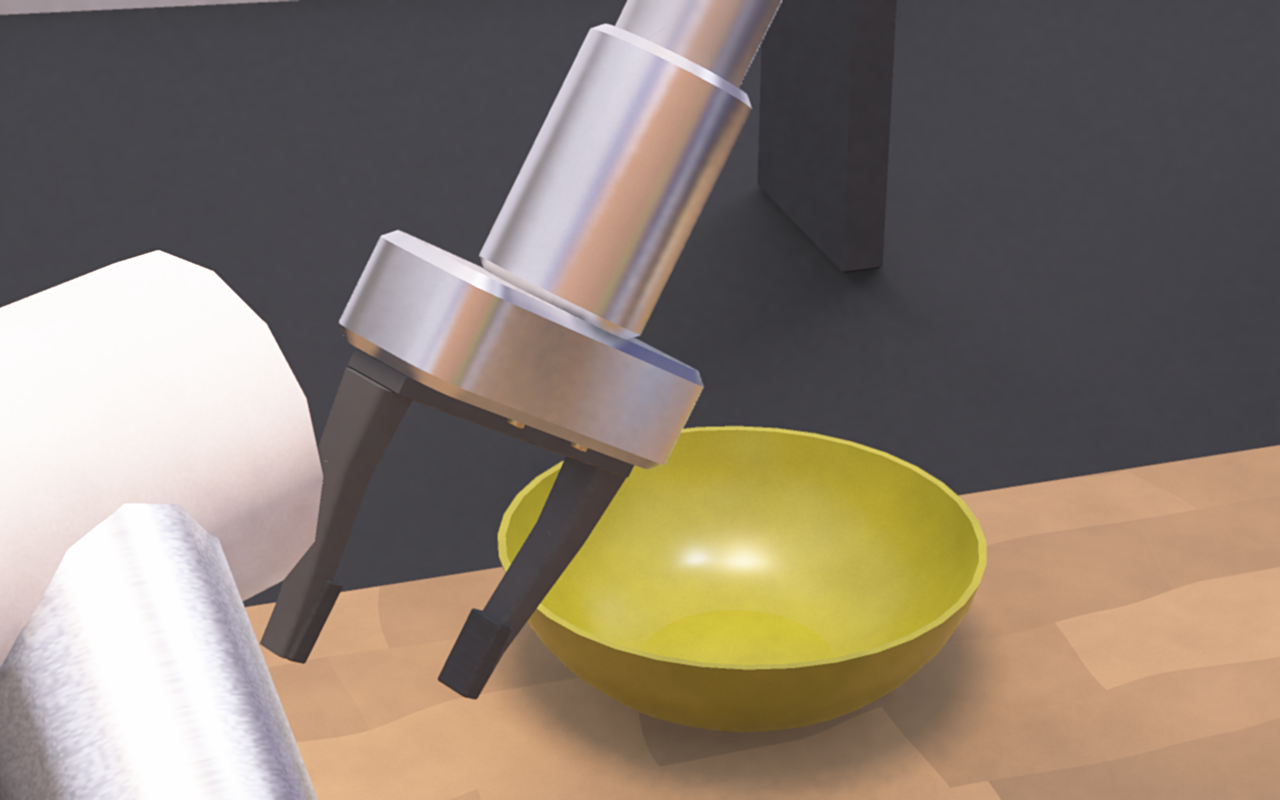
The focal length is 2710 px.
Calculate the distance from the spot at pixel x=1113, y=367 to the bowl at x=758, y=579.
My estimate is 80.9 inches.
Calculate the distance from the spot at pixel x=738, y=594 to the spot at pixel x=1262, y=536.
My estimate is 9.4 inches.
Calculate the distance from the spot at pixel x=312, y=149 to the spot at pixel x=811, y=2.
My estimate is 30.6 inches.
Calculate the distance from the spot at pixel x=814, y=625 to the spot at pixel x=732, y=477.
My estimate is 3.0 inches.
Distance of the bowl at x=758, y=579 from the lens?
About 44.4 inches from the camera.
